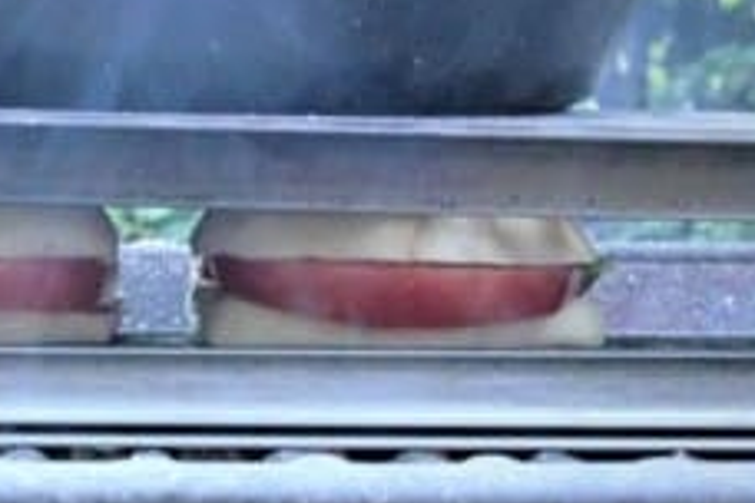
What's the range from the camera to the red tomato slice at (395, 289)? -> Around 0.826 metres.
